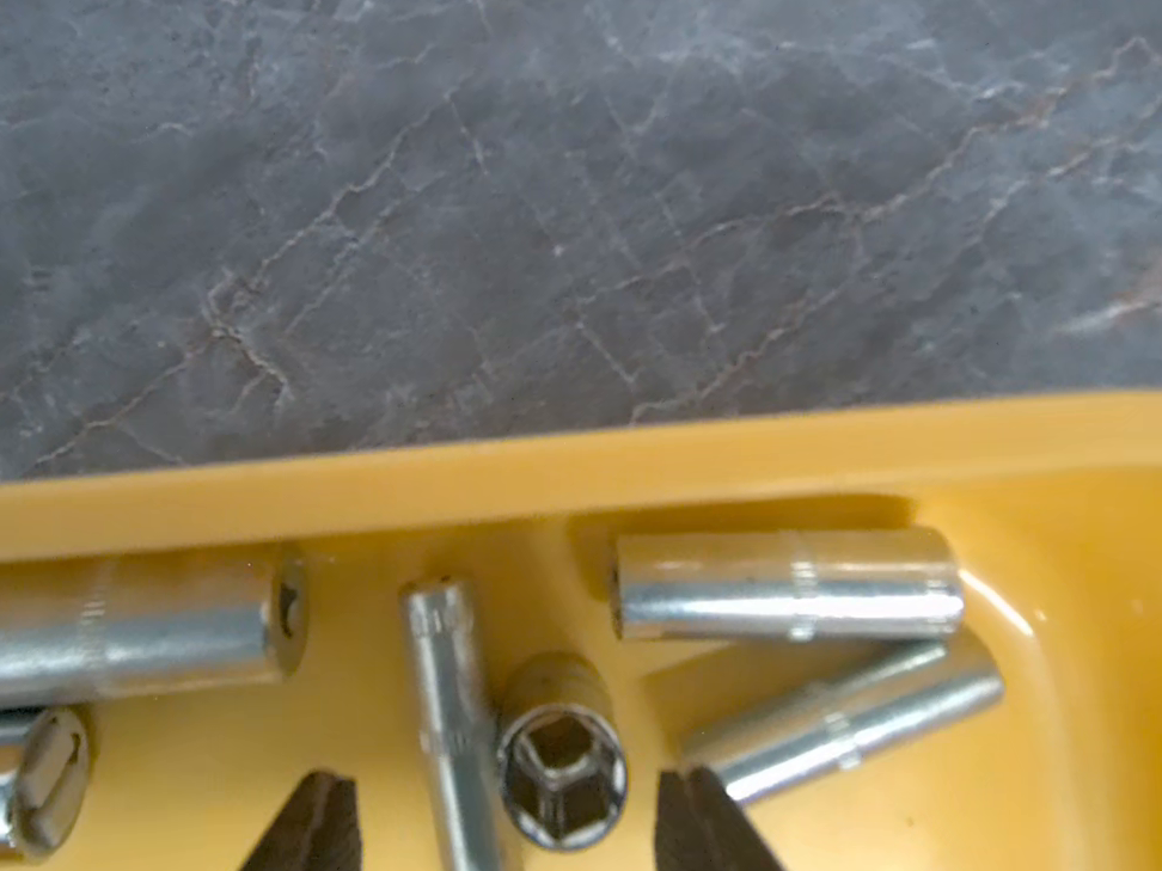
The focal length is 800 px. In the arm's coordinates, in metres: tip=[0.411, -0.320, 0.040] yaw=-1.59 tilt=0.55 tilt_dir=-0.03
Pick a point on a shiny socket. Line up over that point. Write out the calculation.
Shiny socket: at (746, 583)
Spot straight below the gripper: (504, 752)
Gap right in the image ≈ 0.035 m
Gap up in the image ≈ 0.022 m
Image right, in the arm's axes = (cos(yaw), sin(yaw)) = (cos(-1.59), sin(-1.59)) = (-0.019, -1.000)
Image up, in the arm's axes = (-sin(yaw), cos(yaw)) = (1.000, -0.019)
Move = gap right × image right + gap up × image up = 0.035 × (-0.019, -1.000) + 0.022 × (1.000, -0.019) = (0.021, -0.035) m
Target = tip + move = (0.411, -0.320) + (0.021, -0.035) = (0.432, -0.355) m
Length of the move = √(0.021² + (-0.035)²) = 0.041 m
Lined up before moving (within 0.02 m)? 0.041 ≥ 0.02, so no
